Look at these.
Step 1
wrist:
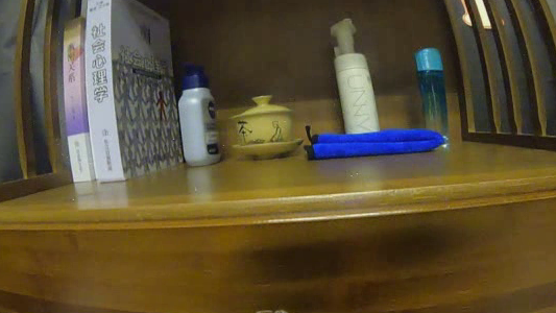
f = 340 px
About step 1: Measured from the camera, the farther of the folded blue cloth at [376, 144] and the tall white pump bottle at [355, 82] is the tall white pump bottle.
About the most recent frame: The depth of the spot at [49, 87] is 12.9 inches.
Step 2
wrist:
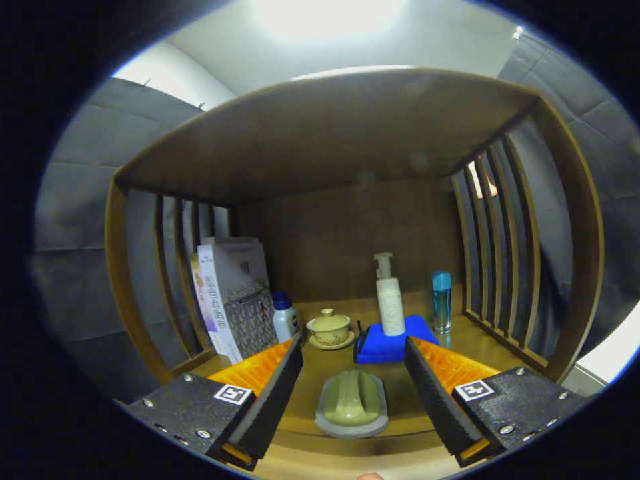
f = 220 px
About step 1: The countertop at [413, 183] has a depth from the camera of 6.4 inches.
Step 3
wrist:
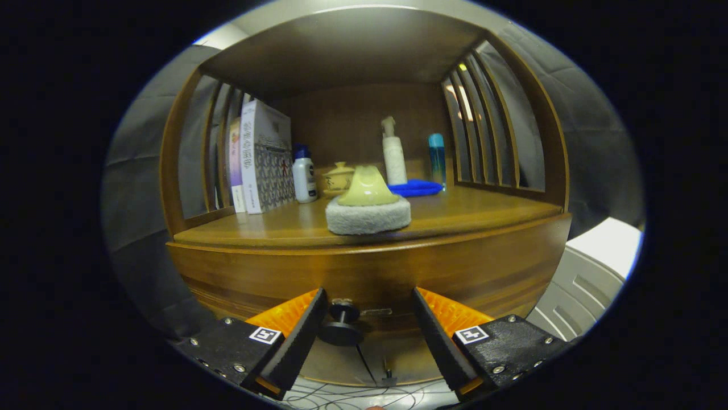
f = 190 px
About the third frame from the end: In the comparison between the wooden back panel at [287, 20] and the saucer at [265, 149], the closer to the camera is the saucer.
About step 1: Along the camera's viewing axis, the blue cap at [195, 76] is 15.2 inches out.
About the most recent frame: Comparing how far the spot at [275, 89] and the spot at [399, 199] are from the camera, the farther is the spot at [275, 89].
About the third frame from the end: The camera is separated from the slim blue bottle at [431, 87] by 15.3 inches.
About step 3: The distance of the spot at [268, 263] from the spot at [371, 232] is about 3.7 inches.
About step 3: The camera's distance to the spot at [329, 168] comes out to 18.2 inches.
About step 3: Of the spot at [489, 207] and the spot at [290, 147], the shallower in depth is the spot at [489, 207].
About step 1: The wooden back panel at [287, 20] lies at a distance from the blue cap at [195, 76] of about 8.0 inches.
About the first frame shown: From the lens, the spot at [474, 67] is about 16.7 inches away.
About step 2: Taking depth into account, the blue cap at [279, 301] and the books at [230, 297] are 3.5 inches apart.
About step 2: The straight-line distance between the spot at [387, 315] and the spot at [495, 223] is 10.3 inches.
